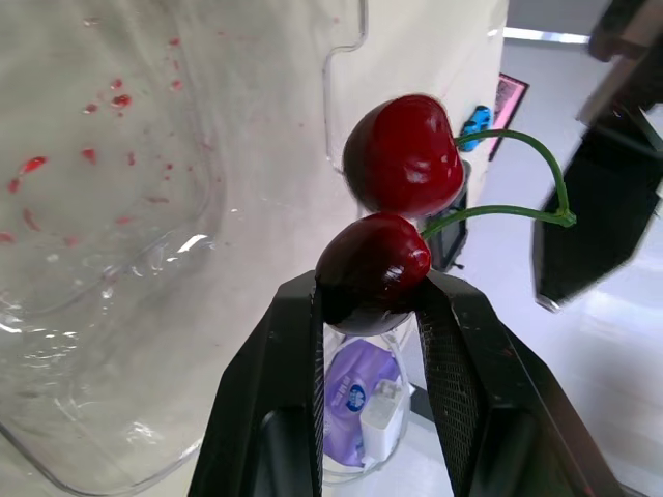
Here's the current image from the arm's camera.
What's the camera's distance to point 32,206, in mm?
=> 135
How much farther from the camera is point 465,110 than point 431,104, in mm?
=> 463
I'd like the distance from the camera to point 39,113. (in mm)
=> 129
